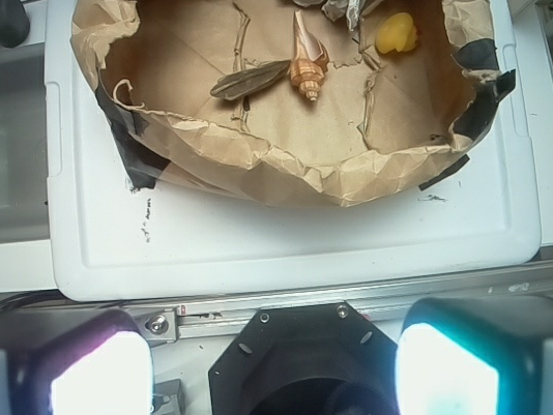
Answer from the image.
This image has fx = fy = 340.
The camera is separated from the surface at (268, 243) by 0.281 meters.
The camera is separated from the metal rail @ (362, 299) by 0.281 meters.
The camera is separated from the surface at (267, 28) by 0.289 meters.
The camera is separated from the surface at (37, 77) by 0.287 meters.
